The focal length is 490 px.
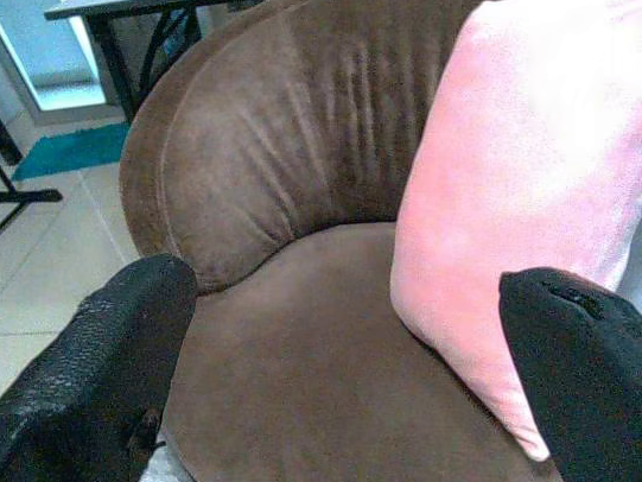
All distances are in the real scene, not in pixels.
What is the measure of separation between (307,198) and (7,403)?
73.8 centimetres

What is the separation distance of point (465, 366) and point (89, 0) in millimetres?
917

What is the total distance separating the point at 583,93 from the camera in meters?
0.402

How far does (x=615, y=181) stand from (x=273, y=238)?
50.2cm

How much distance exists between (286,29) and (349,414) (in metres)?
0.553

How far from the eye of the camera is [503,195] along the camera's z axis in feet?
1.462

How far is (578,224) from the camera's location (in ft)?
1.344

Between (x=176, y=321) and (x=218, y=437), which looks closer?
(x=176, y=321)

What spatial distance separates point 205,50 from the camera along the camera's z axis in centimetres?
71.4

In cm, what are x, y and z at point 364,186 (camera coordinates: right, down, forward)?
(7.2, -8.8, 79.2)

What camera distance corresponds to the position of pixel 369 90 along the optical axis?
73.2cm

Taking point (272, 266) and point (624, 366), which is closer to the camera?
point (624, 366)

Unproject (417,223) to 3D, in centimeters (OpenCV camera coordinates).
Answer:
(10.5, -1.9, 53.2)

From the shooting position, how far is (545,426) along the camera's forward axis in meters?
0.089

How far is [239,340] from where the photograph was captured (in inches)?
25.60

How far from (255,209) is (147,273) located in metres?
0.661

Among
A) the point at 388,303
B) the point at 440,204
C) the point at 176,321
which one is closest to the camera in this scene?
the point at 176,321

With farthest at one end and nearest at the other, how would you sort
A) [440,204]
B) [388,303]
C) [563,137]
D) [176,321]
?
[388,303] > [440,204] > [563,137] > [176,321]

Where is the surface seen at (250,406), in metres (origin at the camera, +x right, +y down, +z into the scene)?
(-0.083, 0.197, 0.572)

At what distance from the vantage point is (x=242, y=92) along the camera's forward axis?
703 mm

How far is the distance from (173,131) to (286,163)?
0.178 metres

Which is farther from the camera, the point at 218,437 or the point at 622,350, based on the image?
the point at 218,437

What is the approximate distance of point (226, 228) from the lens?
0.710 m
